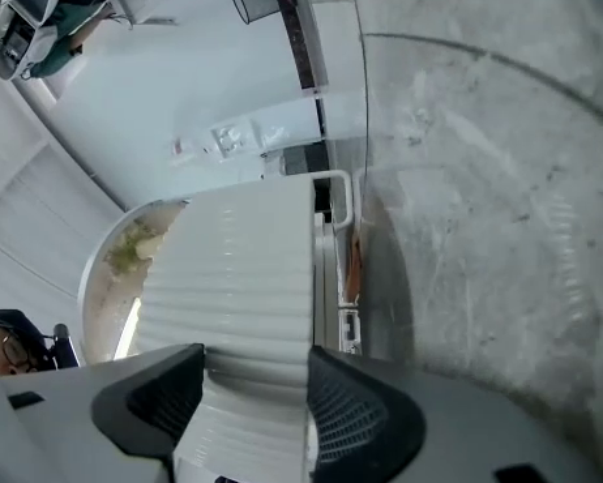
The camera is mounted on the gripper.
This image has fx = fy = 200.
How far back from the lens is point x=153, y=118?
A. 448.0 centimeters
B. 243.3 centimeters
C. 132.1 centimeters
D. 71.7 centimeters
C
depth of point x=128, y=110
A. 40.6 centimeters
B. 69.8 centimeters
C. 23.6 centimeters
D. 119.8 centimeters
D
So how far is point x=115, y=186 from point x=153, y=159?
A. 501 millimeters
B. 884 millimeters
B
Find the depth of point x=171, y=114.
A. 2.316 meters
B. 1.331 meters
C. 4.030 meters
B
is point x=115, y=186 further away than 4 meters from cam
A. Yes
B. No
B
